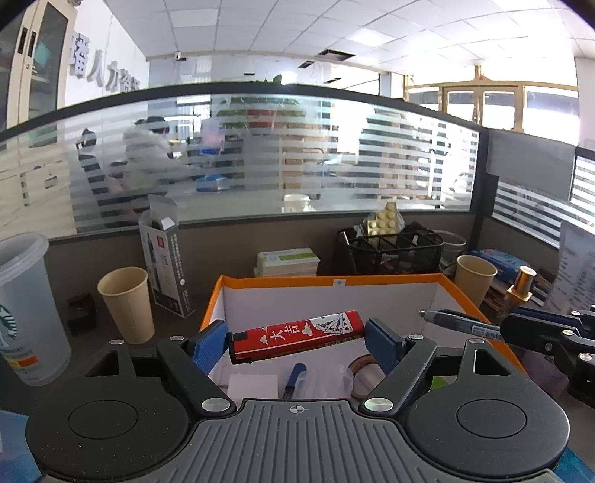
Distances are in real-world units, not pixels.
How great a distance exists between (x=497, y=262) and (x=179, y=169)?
608mm

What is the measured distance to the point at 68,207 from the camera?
33.6 cm

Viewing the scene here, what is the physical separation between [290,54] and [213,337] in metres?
5.205

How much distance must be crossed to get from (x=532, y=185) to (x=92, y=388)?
2.279 ft

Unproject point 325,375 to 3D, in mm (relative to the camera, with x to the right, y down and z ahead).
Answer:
(31, 134, 292)

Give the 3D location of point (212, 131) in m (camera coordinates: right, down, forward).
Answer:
(-0.128, -0.187, 0.371)

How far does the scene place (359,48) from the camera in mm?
3478

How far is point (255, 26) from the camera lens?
2.685 metres

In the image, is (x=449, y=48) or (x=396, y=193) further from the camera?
(x=449, y=48)

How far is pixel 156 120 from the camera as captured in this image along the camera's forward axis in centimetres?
33.6

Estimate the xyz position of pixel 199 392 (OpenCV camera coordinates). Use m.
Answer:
(-0.026, 0.035, 0.063)

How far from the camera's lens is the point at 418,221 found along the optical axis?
0.541 meters

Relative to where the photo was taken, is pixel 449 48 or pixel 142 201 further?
pixel 449 48

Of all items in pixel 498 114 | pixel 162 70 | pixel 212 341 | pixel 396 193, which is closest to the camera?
pixel 212 341

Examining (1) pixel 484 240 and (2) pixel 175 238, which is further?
(1) pixel 484 240

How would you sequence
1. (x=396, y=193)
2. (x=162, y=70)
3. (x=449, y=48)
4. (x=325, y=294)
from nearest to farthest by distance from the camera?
1. (x=325, y=294)
2. (x=396, y=193)
3. (x=449, y=48)
4. (x=162, y=70)

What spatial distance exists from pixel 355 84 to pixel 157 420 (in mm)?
5880

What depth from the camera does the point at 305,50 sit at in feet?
12.215

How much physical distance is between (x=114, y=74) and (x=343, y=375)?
11.389ft

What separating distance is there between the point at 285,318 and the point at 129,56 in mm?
3952

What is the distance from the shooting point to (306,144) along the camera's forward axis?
42.3cm

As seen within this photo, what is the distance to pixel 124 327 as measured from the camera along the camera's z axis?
1.035 feet

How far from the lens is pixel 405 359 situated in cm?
8.3
